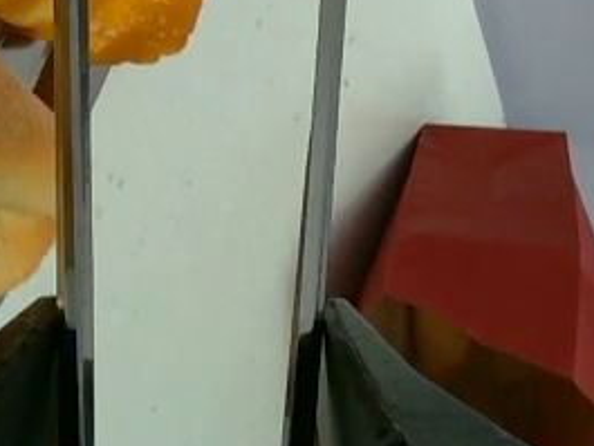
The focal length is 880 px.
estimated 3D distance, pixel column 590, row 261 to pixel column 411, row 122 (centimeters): 18
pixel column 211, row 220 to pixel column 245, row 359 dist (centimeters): 10
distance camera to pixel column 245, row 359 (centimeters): 47
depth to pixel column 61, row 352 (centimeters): 12
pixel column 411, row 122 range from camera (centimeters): 68
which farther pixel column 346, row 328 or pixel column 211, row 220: pixel column 211, row 220
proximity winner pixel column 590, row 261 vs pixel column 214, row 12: pixel column 214, row 12
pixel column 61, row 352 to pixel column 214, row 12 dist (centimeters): 28
